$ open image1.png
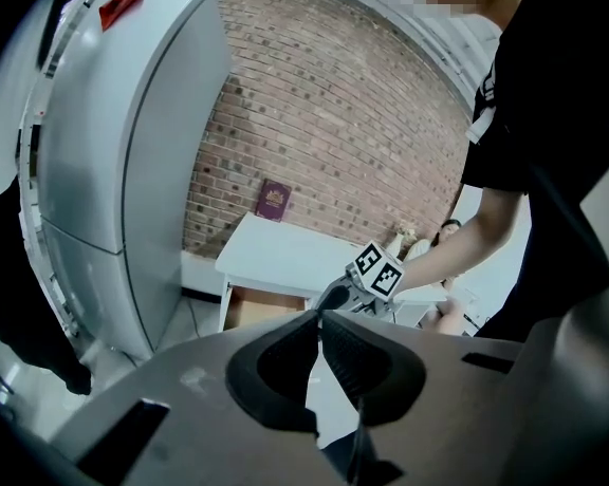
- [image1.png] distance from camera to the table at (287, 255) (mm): 614
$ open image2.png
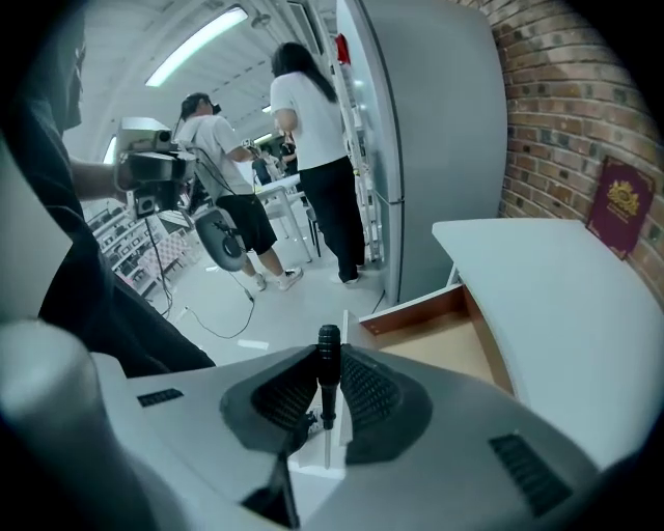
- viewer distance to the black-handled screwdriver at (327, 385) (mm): 101
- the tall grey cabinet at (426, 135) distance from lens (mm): 370
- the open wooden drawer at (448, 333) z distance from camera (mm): 314
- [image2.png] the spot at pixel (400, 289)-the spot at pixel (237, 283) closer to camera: spot at pixel (400, 289)
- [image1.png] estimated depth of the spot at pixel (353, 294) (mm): 301
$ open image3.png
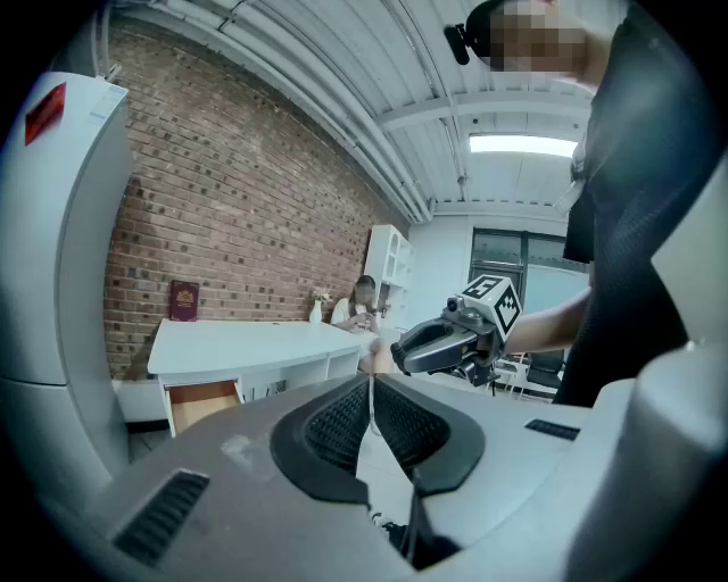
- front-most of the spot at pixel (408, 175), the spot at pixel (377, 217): spot at pixel (408, 175)
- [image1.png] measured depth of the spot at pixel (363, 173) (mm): 929
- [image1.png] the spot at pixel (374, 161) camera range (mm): 905
